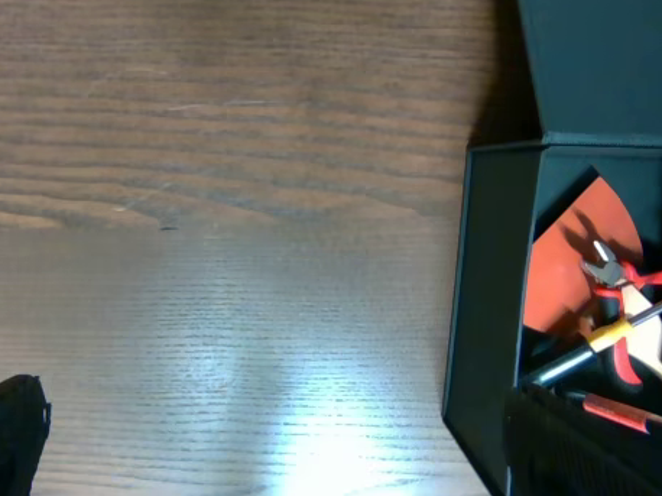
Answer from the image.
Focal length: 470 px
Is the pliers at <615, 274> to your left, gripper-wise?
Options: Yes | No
No
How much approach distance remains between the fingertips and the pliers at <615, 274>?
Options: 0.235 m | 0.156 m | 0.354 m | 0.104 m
0.156 m
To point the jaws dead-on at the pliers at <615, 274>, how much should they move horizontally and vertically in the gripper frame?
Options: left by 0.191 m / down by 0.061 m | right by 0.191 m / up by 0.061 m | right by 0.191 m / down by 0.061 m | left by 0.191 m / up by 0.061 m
right by 0.191 m / down by 0.061 m
